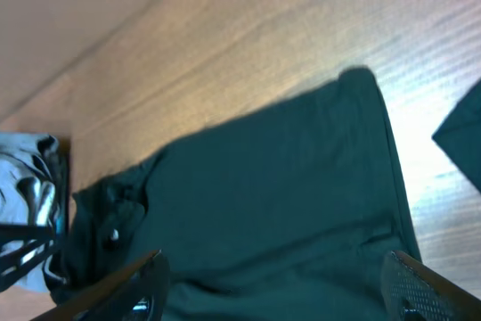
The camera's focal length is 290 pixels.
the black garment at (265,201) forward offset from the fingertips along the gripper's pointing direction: 0.236m
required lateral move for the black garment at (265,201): Left
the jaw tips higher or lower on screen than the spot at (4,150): Lower
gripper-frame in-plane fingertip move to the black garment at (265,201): Left 0.012m and down 0.126m
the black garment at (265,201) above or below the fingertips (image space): Above
